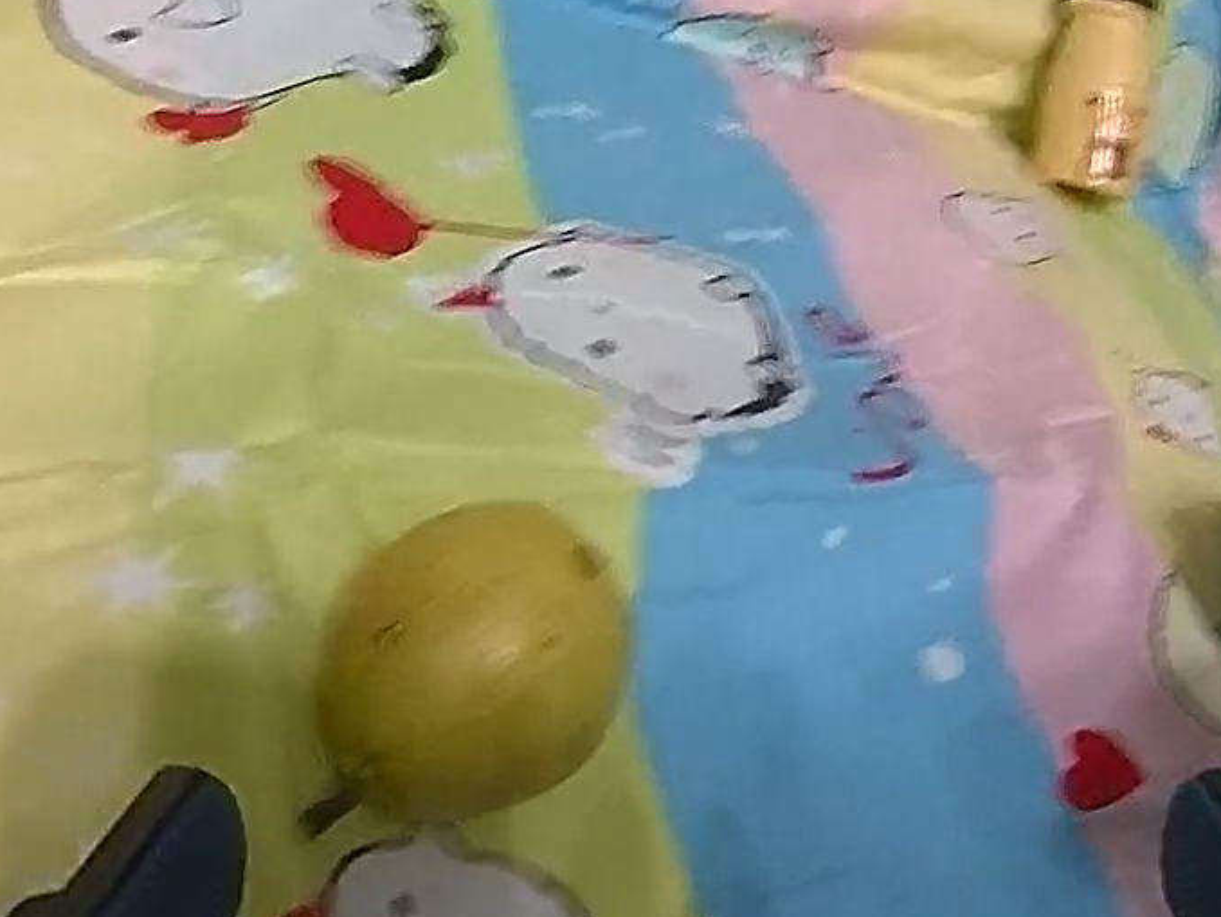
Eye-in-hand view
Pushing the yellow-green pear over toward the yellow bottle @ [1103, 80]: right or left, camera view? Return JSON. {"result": "right"}
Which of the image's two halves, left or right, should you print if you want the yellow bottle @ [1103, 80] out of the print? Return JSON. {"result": "left"}
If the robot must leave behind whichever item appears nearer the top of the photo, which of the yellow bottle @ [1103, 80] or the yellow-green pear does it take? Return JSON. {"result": "the yellow-green pear"}
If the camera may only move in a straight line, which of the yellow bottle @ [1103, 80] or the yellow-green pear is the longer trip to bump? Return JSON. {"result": "the yellow bottle"}
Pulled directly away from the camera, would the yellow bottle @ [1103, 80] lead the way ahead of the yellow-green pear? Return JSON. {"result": "yes"}
